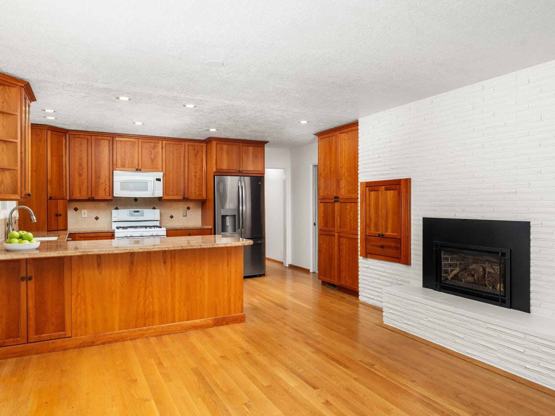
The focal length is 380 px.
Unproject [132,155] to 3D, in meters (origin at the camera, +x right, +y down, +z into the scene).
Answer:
(-2.38, -0.86, 6.25)

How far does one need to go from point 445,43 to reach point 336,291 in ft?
12.6

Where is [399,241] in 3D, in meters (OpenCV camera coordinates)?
(1.43, 0.40, 4.43)

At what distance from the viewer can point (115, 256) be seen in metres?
3.68

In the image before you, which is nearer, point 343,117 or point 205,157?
point 343,117

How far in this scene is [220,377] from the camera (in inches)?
113

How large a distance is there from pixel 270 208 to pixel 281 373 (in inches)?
225

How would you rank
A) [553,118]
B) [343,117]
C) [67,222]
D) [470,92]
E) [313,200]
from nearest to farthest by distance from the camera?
[553,118] → [470,92] → [343,117] → [67,222] → [313,200]

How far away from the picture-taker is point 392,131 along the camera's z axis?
462cm

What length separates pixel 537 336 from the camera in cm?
278

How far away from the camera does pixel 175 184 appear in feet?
21.4

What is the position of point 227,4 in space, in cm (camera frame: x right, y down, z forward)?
(-28, -115, 215)

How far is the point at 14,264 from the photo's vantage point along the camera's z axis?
3.29 metres

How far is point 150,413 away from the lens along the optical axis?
7.79 ft

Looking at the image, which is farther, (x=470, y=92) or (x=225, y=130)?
(x=225, y=130)

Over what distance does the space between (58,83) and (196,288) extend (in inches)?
94.2

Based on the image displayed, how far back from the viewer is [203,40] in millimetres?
2611

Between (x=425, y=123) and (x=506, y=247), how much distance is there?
1.58 metres

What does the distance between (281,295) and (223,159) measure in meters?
2.54

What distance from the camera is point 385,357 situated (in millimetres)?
3236

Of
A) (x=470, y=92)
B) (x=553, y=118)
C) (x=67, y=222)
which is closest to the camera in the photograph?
(x=553, y=118)

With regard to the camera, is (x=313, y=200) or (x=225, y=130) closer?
(x=225, y=130)

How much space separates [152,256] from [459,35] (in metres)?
3.26
